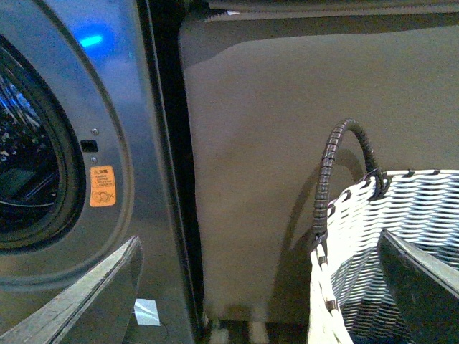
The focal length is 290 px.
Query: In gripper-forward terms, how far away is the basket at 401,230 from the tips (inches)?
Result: 8.9 in ahead.
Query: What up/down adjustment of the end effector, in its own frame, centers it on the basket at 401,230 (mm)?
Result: It's 192 mm down.
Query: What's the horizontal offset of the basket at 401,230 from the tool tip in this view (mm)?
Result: Looks like 229 mm right.
